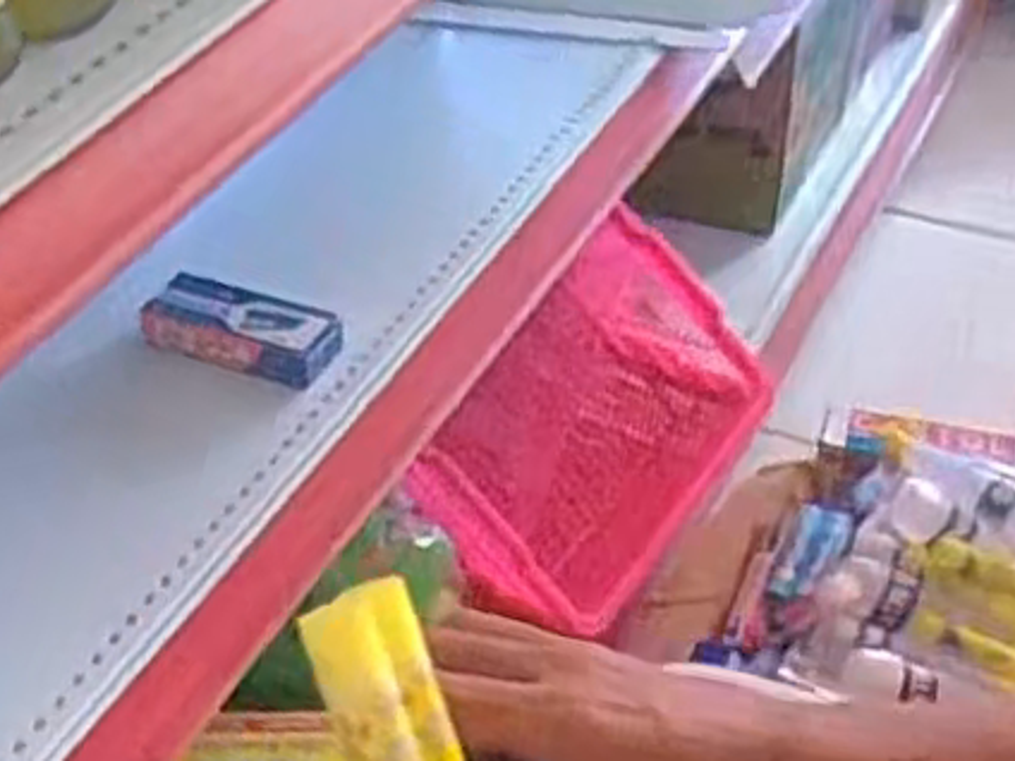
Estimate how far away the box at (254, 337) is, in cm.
73.6
